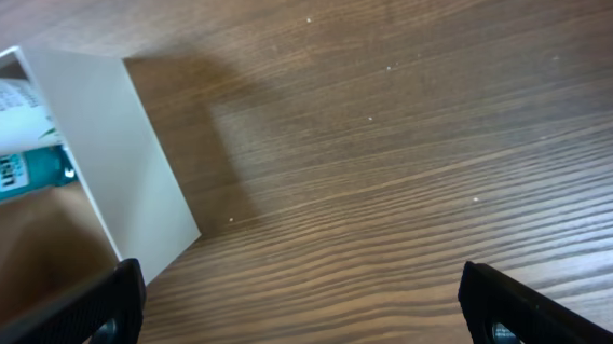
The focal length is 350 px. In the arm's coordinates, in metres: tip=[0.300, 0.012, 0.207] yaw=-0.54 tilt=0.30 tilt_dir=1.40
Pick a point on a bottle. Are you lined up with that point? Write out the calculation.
Bottle: pixel (8, 176)
Spot straight below the gripper: (339, 151)
Offset right in the image: about -0.243 m
Offset up in the image: about -0.011 m
Image right, in the arm's axes = (cos(yaw), sin(yaw)) = (cos(-0.54), sin(-0.54)) = (0.858, -0.514)
Image up, in the arm's axes = (-sin(yaw), cos(yaw)) = (0.514, 0.858)
Move = offset right * image right + offset up * image up = -0.243 * (0.858, -0.514) + (-0.011) * (0.514, 0.858) = (-0.214, 0.115) m
Goal = tip + move = (0.300, 0.012) + (-0.214, 0.115) = (0.086, 0.127) m
Length of the move = sqrt((-0.214)^2 + 0.115^2) = 0.243 m
Lined up (within 0.02 m)? 0.243 >= 0.02, so no
